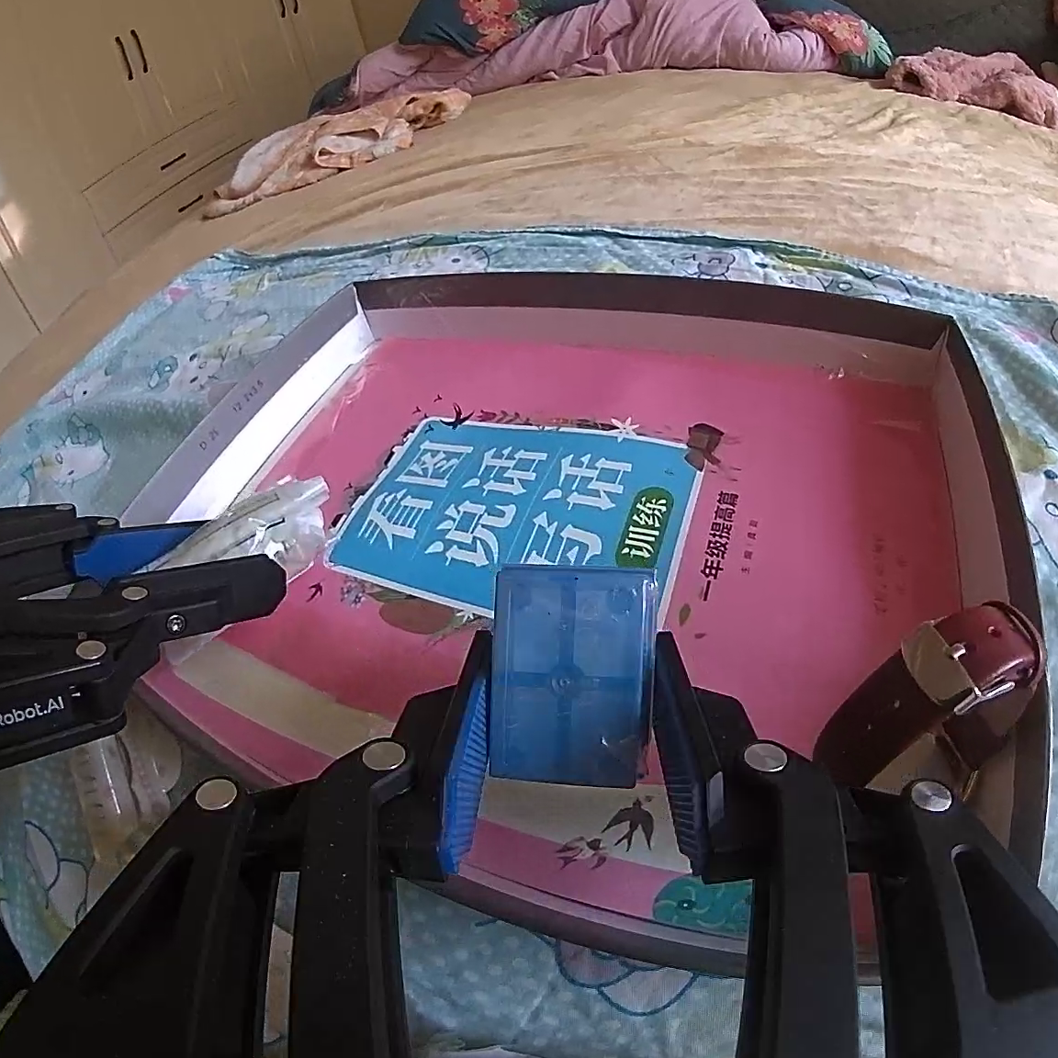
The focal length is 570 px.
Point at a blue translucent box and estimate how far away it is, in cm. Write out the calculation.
Pixel: (568, 678)
Edge pixels: (493, 670), (649, 680)
Apparent span = sqrt((649 - 493)^2 + (680 - 670)^2) = 156 px
True span ≈ 2.8 cm
Distance = focal length * true span / apparent span = 570 * 2.8 / 156 = 10.2 cm
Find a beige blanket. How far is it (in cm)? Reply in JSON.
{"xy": [669, 153], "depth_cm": 46.8}
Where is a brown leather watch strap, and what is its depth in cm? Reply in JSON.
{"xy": [945, 688], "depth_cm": 6.6}
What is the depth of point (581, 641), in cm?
9.8
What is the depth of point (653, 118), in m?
0.606
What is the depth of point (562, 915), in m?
0.088
